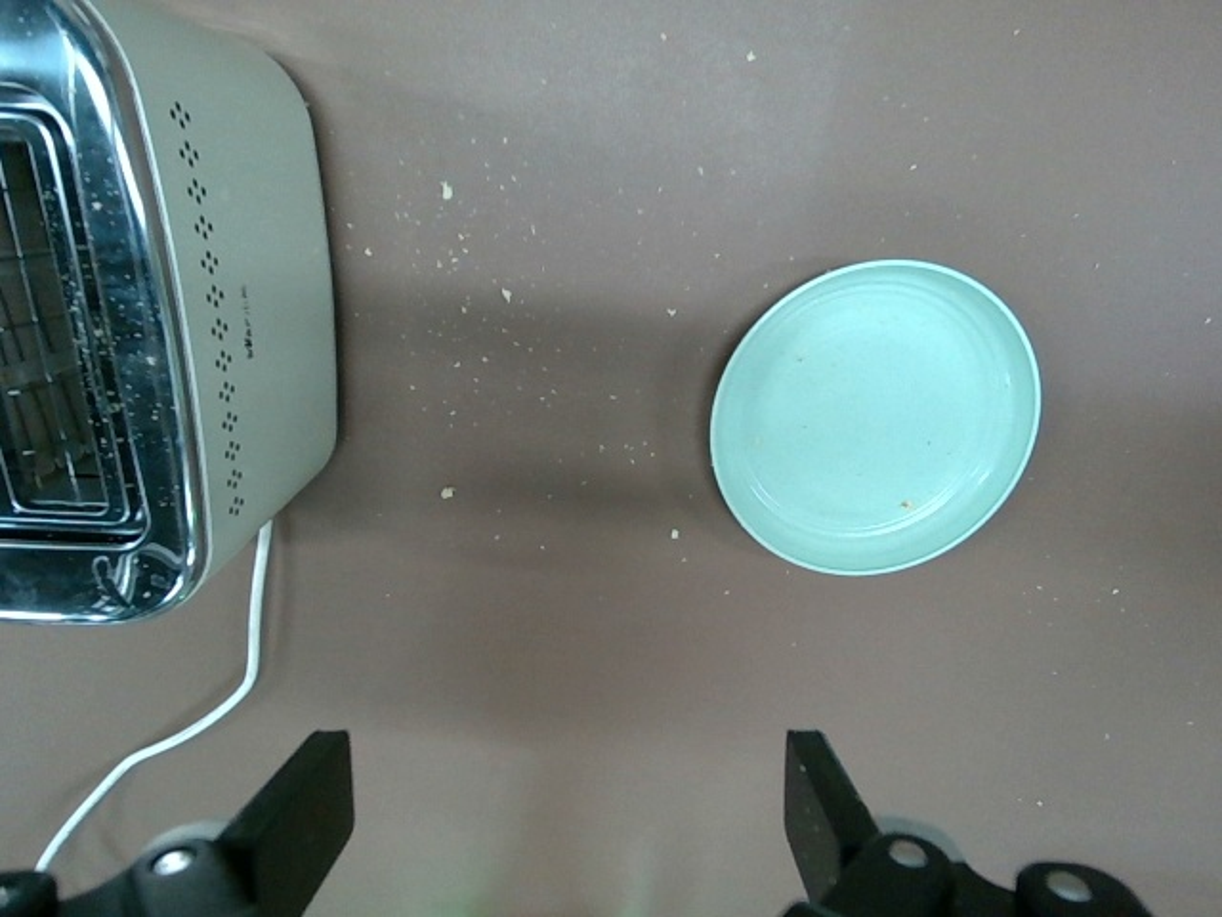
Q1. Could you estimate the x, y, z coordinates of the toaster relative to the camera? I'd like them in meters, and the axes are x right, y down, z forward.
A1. -0.164, -0.057, 0.267

